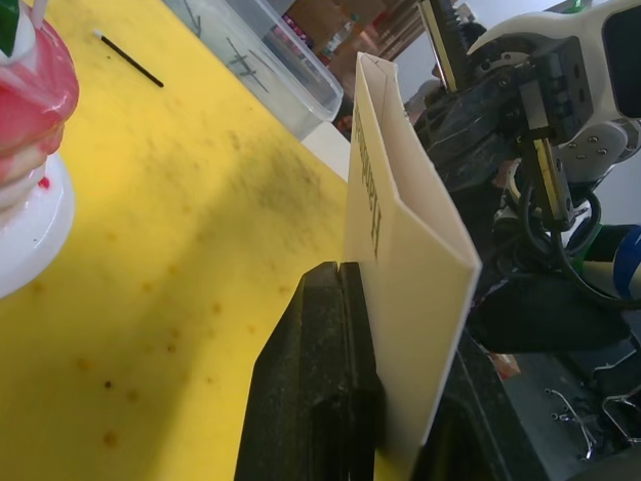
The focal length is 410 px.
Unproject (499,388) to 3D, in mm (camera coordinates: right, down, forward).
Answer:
(27, 22, 61)

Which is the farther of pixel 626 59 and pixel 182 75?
pixel 182 75

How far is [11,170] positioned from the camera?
0.373ft

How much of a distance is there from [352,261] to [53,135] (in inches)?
4.08

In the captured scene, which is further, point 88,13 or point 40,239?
point 88,13

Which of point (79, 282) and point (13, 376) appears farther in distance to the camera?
point (79, 282)

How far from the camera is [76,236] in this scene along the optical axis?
0.166 meters

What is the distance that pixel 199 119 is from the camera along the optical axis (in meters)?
0.303

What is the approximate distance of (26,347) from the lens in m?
0.129

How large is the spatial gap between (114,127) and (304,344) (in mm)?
212

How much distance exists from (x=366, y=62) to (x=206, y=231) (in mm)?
166

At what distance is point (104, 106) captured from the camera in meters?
0.230

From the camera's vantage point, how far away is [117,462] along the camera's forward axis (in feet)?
0.422

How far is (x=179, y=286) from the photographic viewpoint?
193mm

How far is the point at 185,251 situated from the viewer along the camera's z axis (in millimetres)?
209

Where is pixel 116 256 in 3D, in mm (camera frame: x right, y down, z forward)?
(-88, 7, 175)

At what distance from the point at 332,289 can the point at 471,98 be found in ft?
0.389

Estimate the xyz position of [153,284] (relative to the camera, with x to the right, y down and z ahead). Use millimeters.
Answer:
(-75, 20, 182)

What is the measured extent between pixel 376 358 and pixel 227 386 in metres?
0.136

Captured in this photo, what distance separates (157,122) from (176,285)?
124mm

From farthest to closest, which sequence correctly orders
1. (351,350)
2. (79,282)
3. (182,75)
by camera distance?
(182,75), (79,282), (351,350)

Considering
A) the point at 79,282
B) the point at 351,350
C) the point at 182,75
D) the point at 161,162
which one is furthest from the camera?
the point at 182,75

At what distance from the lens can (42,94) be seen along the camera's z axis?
0.370 feet
